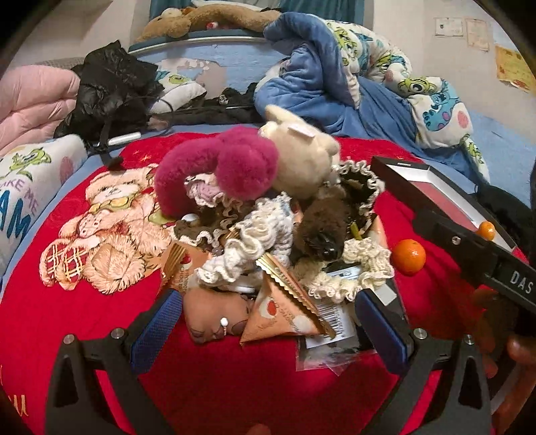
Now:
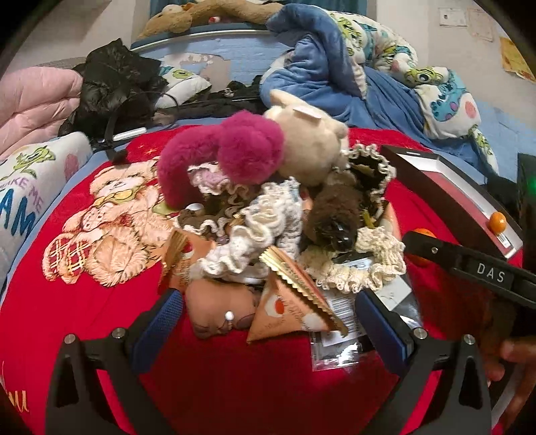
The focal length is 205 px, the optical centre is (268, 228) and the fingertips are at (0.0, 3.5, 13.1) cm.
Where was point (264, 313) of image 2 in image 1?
[257, 314]
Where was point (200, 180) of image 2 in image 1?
[196, 192]
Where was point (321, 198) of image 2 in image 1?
[310, 212]
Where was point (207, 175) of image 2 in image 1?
[203, 188]
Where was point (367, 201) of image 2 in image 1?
[355, 214]
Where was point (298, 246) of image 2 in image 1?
[289, 258]
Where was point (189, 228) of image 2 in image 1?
[185, 239]
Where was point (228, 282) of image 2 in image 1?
[223, 291]
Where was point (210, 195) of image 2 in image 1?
[206, 207]
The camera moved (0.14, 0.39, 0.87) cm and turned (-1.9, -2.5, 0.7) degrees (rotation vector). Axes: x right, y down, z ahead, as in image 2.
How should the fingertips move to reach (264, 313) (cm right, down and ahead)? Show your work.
Match in image 1: (257, 314)
Lens distortion: small
With the camera's turn undone = (257, 314) rotated by (1.9, 2.5, -0.7) degrees = (267, 306)
Disparity in y = 306 - 313 = -7 px, too small to triangulate
Depth ≈ 9.6 cm
Right of the camera ≈ -0.2 cm
Down from the camera ≈ 4.2 cm
From the fingertips = (right, down, depth) - fingertips = (-0.2, 4.2, 9.6) - (0.0, 3.5, 13.1) = (-0.2, 0.7, -3.5) cm
Would the fingertips close on that exact spot? maybe
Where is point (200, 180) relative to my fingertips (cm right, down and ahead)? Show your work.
Match in image 1: (196, 192)
Lens distortion: small
With the camera's turn undone = (196, 192) rotated by (1.9, 2.5, -0.7) degrees = (205, 186)
Disparity in y = 186 - 180 = 6 px, too small to triangulate
Depth ≈ 16.8 cm
Right of the camera ≈ -5.9 cm
Down from the camera ≈ -4.2 cm
From the fingertips = (right, down, depth) - fingertips = (-5.9, -4.2, 16.8) - (0.0, 3.5, 13.1) = (-5.9, -7.7, 3.7) cm
Would the fingertips close on that exact spot? no
